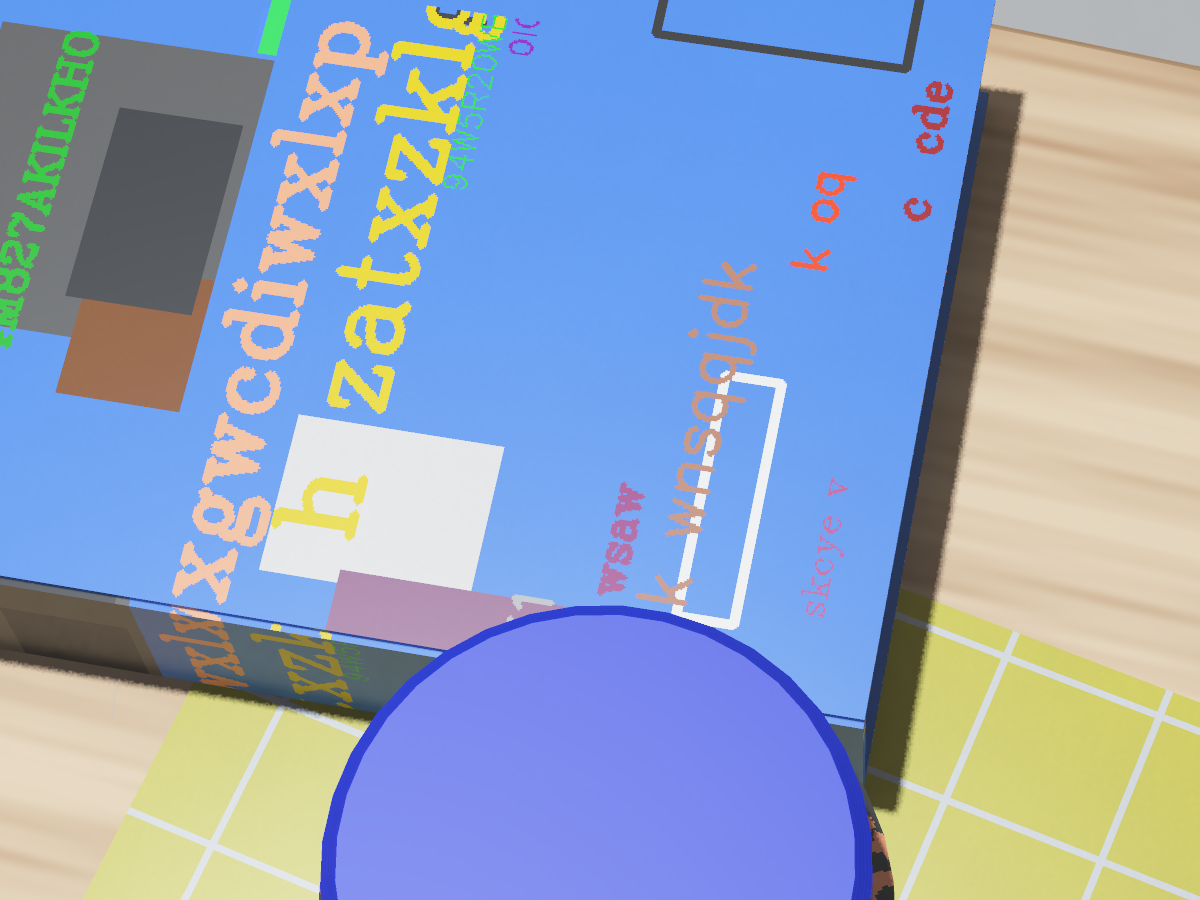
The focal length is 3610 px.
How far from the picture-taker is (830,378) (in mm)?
524

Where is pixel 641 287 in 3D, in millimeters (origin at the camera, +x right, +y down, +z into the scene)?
(6, -24, 532)

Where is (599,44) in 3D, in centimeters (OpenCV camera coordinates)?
(0.0, -6.2, 54.9)

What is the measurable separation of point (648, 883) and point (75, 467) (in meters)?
0.150

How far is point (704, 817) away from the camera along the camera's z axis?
0.411 metres

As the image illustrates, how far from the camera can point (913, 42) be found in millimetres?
546

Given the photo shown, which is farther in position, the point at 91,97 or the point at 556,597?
the point at 91,97

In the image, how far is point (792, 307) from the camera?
0.529 metres

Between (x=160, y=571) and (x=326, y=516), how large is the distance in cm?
2.5

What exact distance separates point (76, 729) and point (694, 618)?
0.098 meters

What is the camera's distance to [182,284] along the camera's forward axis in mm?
537

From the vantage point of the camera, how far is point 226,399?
0.528m

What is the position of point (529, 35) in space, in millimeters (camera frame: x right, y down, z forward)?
(-11, -63, 550)

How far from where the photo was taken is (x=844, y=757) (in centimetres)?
41.5

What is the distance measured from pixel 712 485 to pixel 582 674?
0.102 metres

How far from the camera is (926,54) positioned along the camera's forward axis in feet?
1.787

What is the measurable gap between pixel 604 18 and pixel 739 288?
0.166ft

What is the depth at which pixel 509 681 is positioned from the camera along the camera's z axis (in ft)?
1.377

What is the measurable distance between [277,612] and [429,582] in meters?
0.022
